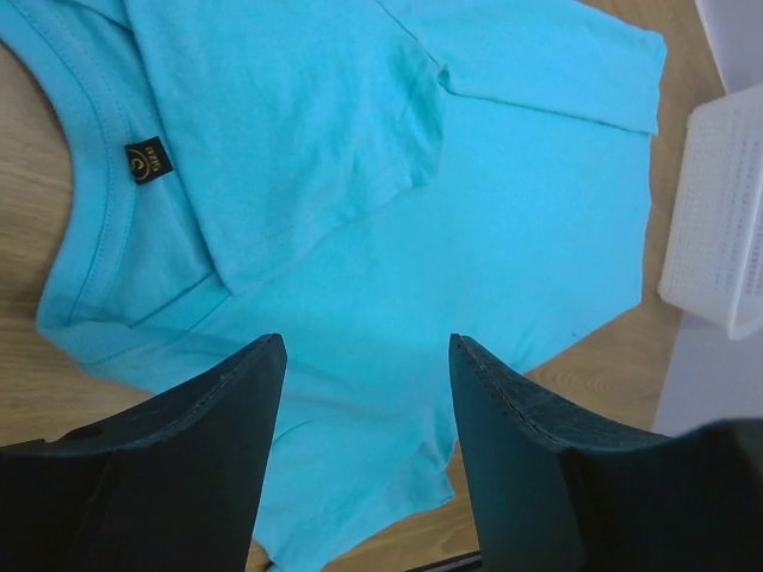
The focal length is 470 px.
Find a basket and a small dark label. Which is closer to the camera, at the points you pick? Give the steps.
Basket: at (713, 262), depth ≈ 61.5 cm
Small dark label: at (149, 161), depth ≈ 19.2 cm
Compare the depths: 19.2 < 61.5
Answer: small dark label
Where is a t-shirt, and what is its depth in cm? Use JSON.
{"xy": [364, 179], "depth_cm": 27.6}
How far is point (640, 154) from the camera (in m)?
0.555
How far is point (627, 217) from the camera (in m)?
0.560
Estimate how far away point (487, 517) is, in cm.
9.7
